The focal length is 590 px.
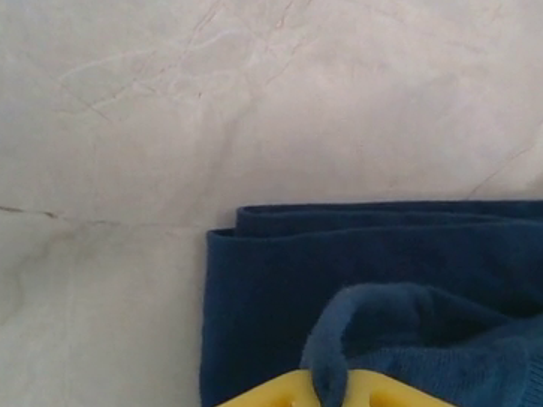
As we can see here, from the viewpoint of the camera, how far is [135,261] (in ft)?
0.489

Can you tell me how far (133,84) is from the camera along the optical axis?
0.499 feet

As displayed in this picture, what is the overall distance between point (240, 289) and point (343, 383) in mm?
68

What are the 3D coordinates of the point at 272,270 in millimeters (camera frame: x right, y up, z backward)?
(1, -17, -150)

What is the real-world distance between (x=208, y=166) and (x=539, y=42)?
0.121 metres

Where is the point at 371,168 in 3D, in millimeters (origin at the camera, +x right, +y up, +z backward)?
(29, 10, -169)

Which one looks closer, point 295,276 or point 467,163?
point 295,276

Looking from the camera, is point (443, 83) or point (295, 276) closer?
point (295, 276)

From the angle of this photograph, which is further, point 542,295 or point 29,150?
point 542,295

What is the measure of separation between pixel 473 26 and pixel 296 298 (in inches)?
4.15

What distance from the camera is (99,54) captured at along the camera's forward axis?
0.150 metres

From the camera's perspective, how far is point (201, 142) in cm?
15.6

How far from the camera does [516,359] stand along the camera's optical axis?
131 millimetres

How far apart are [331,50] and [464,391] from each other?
0.323 ft

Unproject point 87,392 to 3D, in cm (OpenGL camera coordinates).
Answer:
(-4.3, -4.4, -14.4)

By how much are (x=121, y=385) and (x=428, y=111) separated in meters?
0.114

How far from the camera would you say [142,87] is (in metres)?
0.153

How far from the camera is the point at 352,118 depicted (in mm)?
168

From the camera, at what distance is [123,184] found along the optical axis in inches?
5.89

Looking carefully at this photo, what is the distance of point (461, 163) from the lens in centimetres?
17.8

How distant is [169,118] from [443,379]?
0.301 ft
